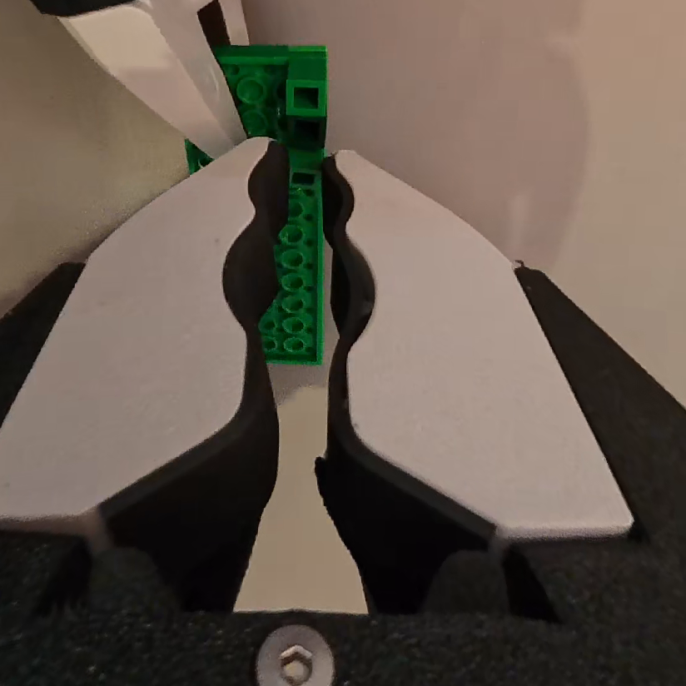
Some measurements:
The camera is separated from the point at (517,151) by 0.173 meters.
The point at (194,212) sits 0.102 meters from the camera.
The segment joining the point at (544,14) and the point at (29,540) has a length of 0.155 meters.
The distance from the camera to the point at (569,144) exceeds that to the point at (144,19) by 0.076 meters.
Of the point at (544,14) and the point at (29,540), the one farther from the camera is the point at (544,14).
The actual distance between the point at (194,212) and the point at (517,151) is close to 0.105 meters.
